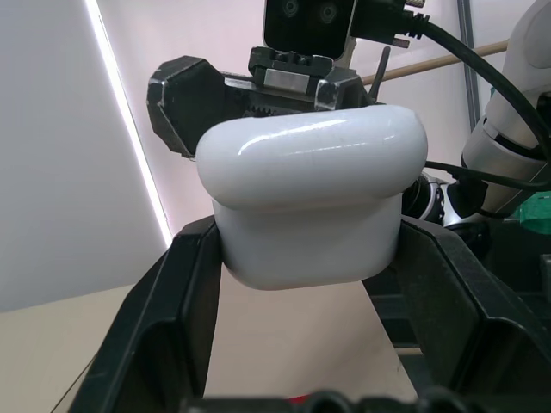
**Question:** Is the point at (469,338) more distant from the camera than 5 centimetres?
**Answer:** Yes

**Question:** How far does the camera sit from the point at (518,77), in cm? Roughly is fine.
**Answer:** Around 22 centimetres

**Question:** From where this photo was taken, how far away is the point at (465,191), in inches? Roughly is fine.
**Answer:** Around 12 inches

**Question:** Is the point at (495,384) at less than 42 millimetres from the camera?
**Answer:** No

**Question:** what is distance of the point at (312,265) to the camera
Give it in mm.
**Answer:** Around 92 millimetres

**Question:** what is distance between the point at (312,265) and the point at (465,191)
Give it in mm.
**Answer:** Around 261 millimetres

